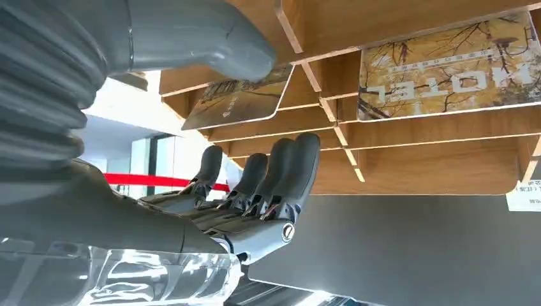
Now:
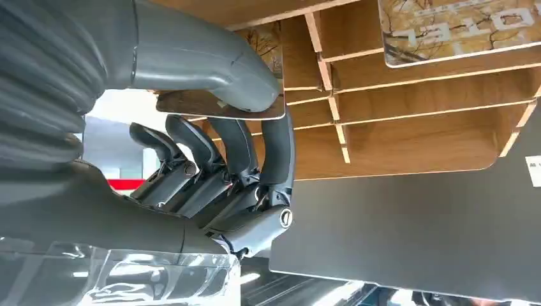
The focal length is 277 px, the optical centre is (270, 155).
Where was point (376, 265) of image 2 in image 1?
[349, 285]
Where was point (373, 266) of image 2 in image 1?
[347, 285]
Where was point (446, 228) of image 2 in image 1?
[418, 253]
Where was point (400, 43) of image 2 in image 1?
[372, 98]
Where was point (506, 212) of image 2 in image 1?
[474, 242]
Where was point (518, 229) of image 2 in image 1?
[484, 260]
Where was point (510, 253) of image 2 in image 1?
[475, 282]
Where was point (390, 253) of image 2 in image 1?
[363, 274]
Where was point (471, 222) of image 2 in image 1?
[442, 249]
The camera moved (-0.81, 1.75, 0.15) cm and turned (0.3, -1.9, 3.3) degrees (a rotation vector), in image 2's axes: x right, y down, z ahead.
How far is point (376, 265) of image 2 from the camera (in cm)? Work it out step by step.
Same point in image 1: (349, 285)
Lens distortion: small
Corrected for the turn = (349, 285) rotated by (-0.3, 1.9, -3.3) degrees = (367, 283)
Disparity in y = 283 − 265 = 18 px
Pixels from centre = 283 − 155 = 128 px
Depth = (focal length × move down − pixels from centre × move ahead) / disparity = (277 × 1.75 − 128 × 0.15) / 18 = (484.75 − 19.2) / 18 = 465.55 / 18 = 25.9 cm
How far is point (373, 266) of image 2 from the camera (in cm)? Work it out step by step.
Same point in image 1: (347, 285)
Lens distortion: small
Corrected for the turn = (347, 285) rotated by (-0.3, 1.9, -3.3) degrees = (365, 283)
Disparity in y = 283 − 266 = 17 px
Pixels from centre = 283 − 155 = 128 px
Depth = (focal length × move down − pixels from centre × move ahead) / disparity = (277 × 1.75 − 128 × 0.15) / 17 = (484.75 − 19.2) / 17 = 465.55 / 17 = 27.4 cm
